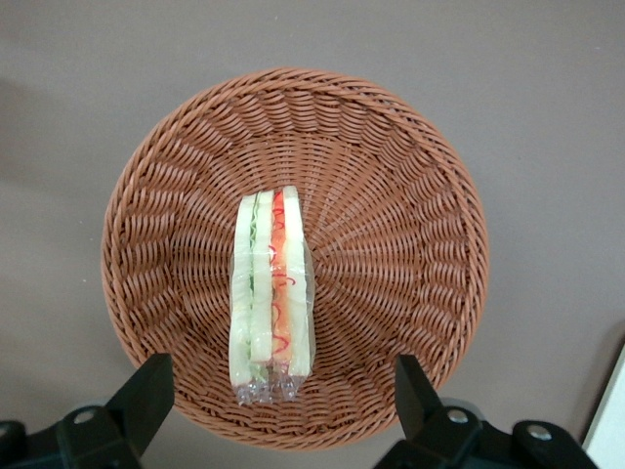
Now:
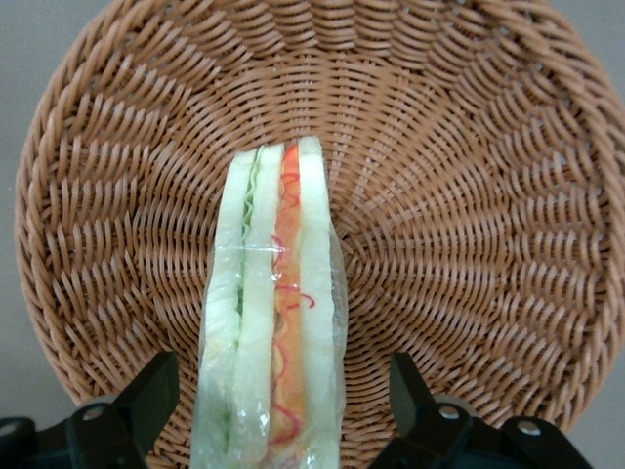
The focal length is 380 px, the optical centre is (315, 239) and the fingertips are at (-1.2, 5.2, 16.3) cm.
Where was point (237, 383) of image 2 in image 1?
[253, 324]
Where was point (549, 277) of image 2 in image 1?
[443, 271]
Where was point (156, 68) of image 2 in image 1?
[194, 145]
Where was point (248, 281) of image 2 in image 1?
[256, 271]
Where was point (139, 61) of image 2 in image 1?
[184, 142]
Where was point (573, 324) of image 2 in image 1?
[456, 299]
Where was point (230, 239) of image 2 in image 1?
[244, 249]
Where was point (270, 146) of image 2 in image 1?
[264, 191]
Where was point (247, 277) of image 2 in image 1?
[255, 269]
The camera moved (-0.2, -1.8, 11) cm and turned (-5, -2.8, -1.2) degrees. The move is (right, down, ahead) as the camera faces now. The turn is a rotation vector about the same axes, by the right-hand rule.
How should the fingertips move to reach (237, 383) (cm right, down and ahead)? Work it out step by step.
Same point in image 1: (253, 324)
Lens distortion: small
Without the rotation = (253, 324) rotated by (5, 2.8, 1.2) degrees = (271, 288)
Shift in y = 288 − 383 = -95 px
Pixels from centre = 288 − 239 = 49 px
Depth = (focal length × move down − pixels from centre × move ahead) ÷ shift = (380 × (-1.8) − 49 × 11) ÷ (-95) = (-684 − 539) ÷ (-95) = -1223 ÷ (-95) = 12.9 cm
Right of the camera = (x − centre x) × depth ÷ focal length = (237 − 315) × 12.9 ÷ 380 = -2.6 cm
Down from the camera = (y − centre y) × depth ÷ focal length = (383 − 239) × 12.9 ÷ 380 = 4.9 cm
From the fingertips = (right, down, depth) − fingertips = (-2.6, 4.9, 12.9) − (-1.2, 5.2, 16.3) = (-1.4, -0.3, -3.4) cm
Between the fingers? maybe
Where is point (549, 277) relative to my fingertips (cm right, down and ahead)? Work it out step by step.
Same point in image 1: (443, 271)
Lens distortion: small
Without the rotation = (443, 271) rotated by (5, 2.8, 1.2) degrees = (463, 241)
Shift in x = 463 − 549 = -86 px
Pixels from centre = 463 − 315 = 148 px
Depth = (focal length × move right − pixels from centre × move ahead) ÷ shift = (380 × (-0.2) − 148 × 11) ÷ (-86) = (-76 − 1628) ÷ (-86) = -1704 ÷ (-86) = 19.8 cm
Right of the camera = (x − centre x) × depth ÷ focal length = (549 − 315) × 19.8 ÷ 380 = 12.2 cm
Down from the camera = (y − centre y) × depth ÷ focal length = (277 − 239) × 19.8 ÷ 380 = 2.0 cm
From the fingertips = (right, down, depth) − fingertips = (12.2, 2.0, 19.8) − (-1.2, 5.2, 16.3) = (13.4, -3.2, 3.5) cm
Between the fingers? no
